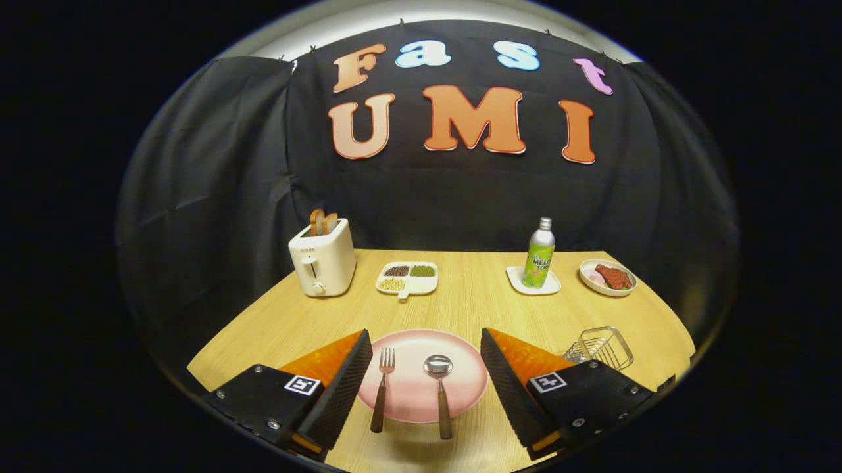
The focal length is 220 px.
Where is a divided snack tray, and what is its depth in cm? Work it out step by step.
Position in the image: (410, 284)
Edges: (376, 280), (437, 280)
Size in pixels = 437 - 376 = 61 px
Real size: about 15.4 cm
Depth = focal length * real size / size in pixels = 220 * 15.4 / 61 = 55.5 cm
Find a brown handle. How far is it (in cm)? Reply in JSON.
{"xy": [381, 391], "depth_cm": 22.4}
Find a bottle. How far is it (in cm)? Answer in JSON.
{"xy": [542, 242], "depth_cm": 41.9}
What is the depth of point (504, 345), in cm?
11.4
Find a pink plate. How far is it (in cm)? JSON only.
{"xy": [416, 343], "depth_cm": 33.3}
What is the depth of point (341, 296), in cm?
48.3
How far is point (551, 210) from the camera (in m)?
0.675
